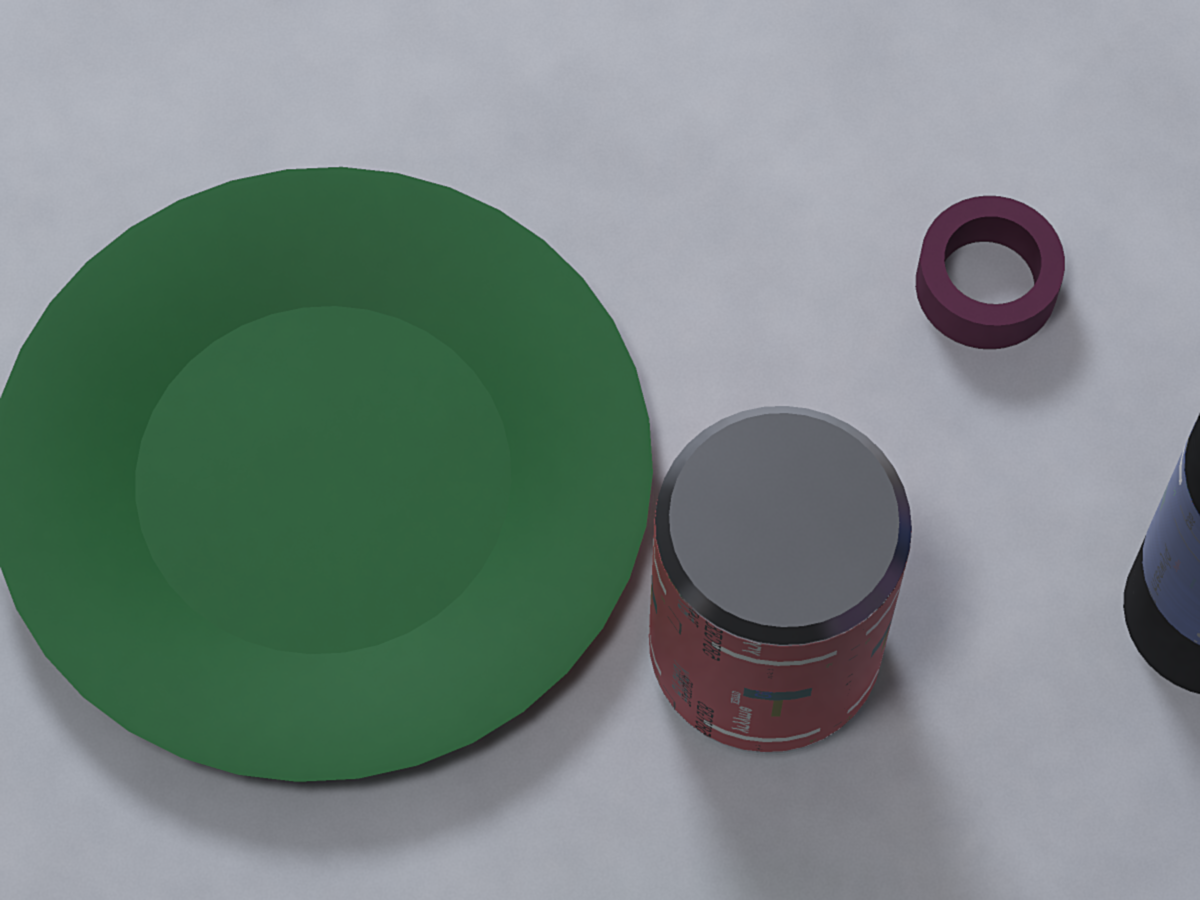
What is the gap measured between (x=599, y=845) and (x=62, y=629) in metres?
0.18

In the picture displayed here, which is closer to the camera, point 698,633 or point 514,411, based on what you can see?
point 698,633

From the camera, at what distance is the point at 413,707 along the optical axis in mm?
1001

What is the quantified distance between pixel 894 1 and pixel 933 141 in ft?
0.18

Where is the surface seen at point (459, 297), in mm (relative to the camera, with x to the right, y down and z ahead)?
(-46, -50, 1059)

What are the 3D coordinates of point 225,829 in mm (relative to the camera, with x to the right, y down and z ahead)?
(-116, 118, 999)

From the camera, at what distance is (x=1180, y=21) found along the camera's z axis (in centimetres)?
111.1

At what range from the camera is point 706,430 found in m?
0.94

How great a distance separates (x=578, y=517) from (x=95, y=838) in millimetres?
182

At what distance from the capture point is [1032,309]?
1.05m

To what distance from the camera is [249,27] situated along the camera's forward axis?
1109 mm

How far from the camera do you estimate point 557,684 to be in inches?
40.05

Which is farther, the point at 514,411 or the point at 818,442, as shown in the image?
the point at 514,411

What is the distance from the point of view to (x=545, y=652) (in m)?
1.01

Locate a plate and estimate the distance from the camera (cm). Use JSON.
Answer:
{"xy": [321, 474], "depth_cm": 104.0}

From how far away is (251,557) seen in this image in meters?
1.03

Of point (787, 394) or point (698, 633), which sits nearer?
point (698, 633)

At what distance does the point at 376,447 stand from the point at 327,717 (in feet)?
0.31
